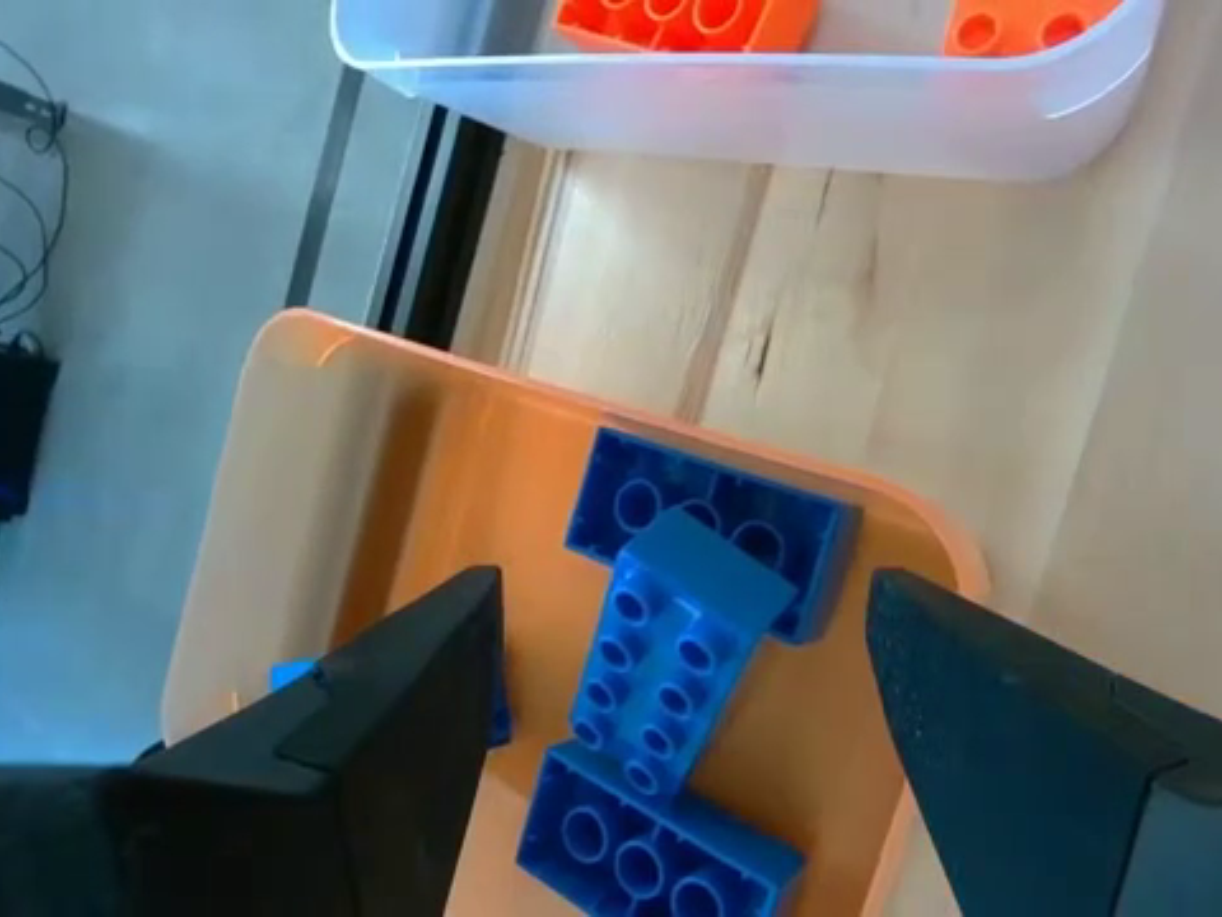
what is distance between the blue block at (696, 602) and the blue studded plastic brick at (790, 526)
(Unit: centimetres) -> 3.5 centimetres
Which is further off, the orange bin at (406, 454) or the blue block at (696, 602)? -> The orange bin
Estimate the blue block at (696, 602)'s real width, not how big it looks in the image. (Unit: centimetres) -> 3.1 centimetres
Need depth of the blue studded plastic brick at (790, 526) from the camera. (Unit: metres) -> 0.182 metres
